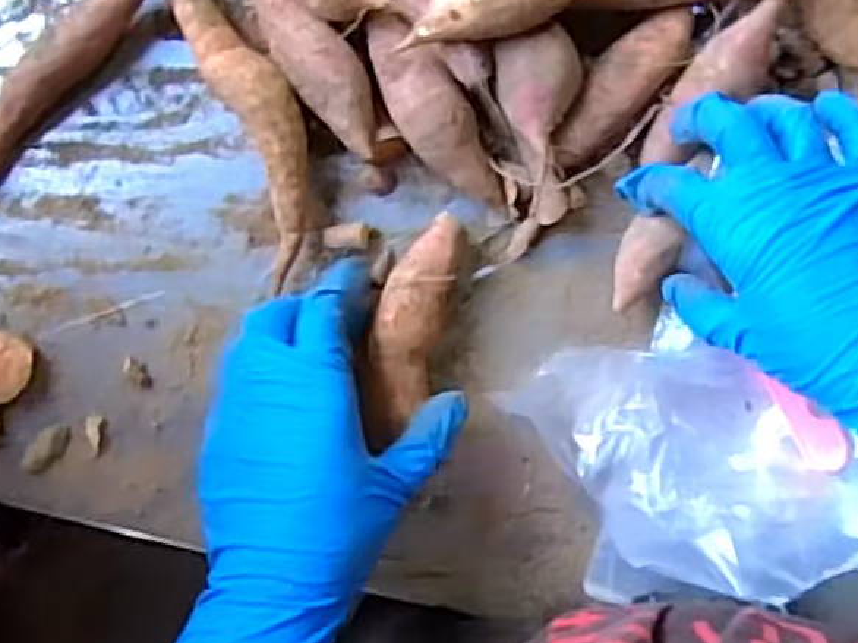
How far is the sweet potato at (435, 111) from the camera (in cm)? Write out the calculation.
Endpoints: (372, 15), (496, 210)
True size: about 10.4 cm
Size in pixels = sqrt((496 - 372)^2 + (210 - 15)^2) = 231 px
Focal length: about 960 px
Depth = focal length * true size / size in pixels = 960 * 10.4 / 231 = 43.2 cm
